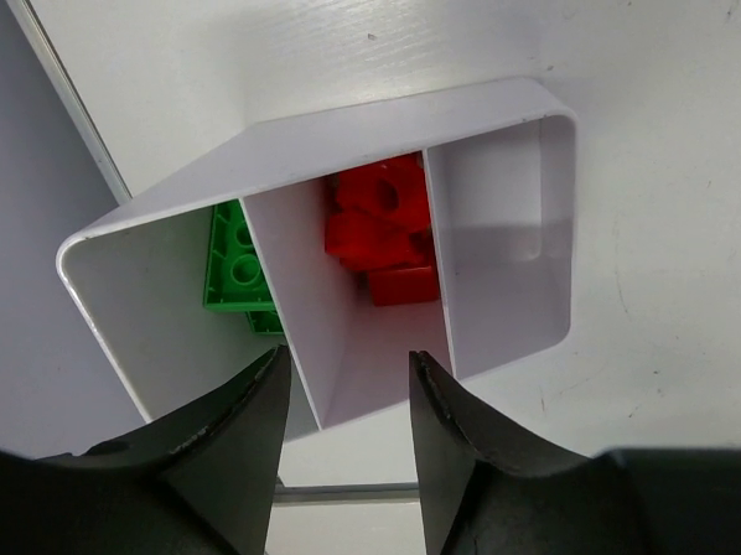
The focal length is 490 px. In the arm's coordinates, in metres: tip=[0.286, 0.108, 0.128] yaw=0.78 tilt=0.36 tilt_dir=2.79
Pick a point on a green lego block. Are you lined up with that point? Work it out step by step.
Green lego block: pixel (238, 288)
Going straight down, the gripper lands at: (383, 250)
Error right in the picture ~ -0.055 m
Error up in the picture ~ -0.007 m
Picture right, in the arm's axes = (cos(yaw), sin(yaw)) = (cos(0.78), sin(0.78)) = (0.711, 0.703)
Picture up, in the arm's axes = (-sin(yaw), cos(yaw)) = (-0.703, 0.711)
Move = error right * picture right + error up * picture up = -0.055 * (0.711, 0.703) + (-0.007) * (-0.703, 0.711) = (-0.034, -0.044) m
New position = tip + move = (0.286, 0.108) + (-0.034, -0.044) = (0.252, 0.064) m
Length of the move = sqrt((-0.034)**2 + (-0.044)**2) = 0.056 m
Lined up (within 0.02 m)? 0.056 >= 0.02, so no
